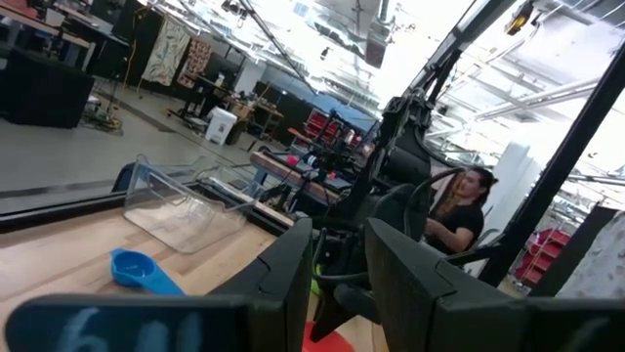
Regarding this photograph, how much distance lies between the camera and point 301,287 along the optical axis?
7.5 centimetres

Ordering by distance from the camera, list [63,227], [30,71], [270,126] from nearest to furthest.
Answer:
[63,227], [30,71], [270,126]

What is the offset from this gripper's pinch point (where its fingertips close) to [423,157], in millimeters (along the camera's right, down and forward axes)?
(140, -48, 325)

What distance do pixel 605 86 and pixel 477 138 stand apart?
4.58 metres

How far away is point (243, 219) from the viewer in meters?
0.71

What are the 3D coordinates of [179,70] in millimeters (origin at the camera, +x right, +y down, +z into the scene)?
(-2070, -1646, 4811)

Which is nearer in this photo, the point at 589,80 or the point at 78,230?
the point at 78,230

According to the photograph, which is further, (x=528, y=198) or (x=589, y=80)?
(x=589, y=80)

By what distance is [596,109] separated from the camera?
0.67 metres

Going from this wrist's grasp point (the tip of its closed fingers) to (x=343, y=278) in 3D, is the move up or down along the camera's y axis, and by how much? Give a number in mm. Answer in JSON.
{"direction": "down", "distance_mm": 94}

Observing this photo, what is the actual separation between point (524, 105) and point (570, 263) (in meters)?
1.97

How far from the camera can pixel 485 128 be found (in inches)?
186.55

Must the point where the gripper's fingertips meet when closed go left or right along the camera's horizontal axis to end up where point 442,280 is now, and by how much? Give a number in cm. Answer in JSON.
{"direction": "right", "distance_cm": 1.6}

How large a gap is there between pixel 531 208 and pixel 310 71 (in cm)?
483.0

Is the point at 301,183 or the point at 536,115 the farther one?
the point at 536,115

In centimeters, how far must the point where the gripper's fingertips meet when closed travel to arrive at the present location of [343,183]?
204.2

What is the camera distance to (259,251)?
658mm

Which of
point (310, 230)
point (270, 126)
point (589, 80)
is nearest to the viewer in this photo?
point (310, 230)

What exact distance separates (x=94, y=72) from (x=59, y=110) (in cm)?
119.6

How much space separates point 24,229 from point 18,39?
3719mm

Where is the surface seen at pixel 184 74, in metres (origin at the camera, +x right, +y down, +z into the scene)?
(-2.005, -1.595, 4.838)

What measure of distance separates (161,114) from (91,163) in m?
2.59

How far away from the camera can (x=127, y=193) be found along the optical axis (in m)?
0.53

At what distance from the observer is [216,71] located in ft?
17.20

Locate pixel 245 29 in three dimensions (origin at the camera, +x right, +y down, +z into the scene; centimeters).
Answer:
(-112.5, -242.6, 513.7)

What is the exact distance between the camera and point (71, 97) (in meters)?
2.97

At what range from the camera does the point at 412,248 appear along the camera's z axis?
81mm
